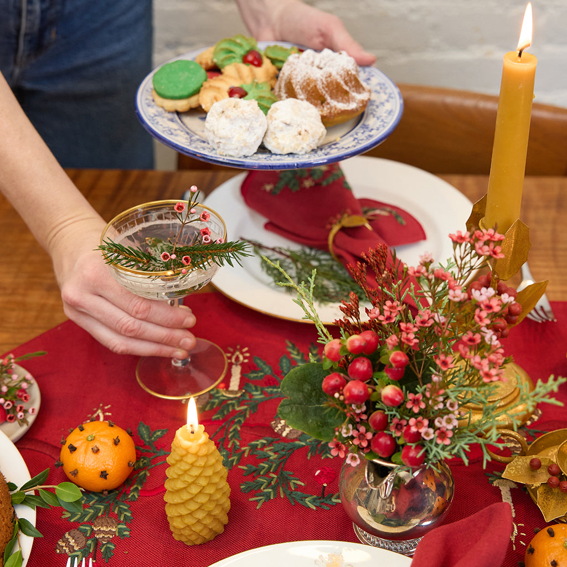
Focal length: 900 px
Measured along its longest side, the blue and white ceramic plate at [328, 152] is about 22.3 cm.
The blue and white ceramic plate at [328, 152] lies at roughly 76.4 cm from the camera.
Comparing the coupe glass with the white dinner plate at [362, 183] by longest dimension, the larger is the white dinner plate.
